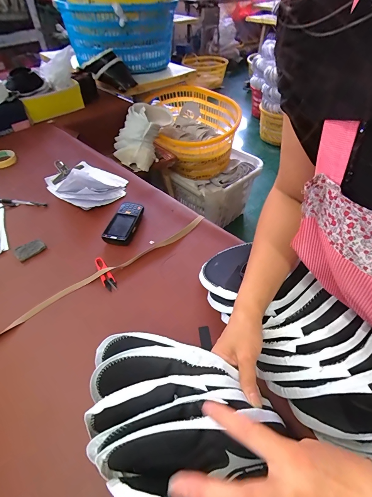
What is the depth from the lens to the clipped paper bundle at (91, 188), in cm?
86.9
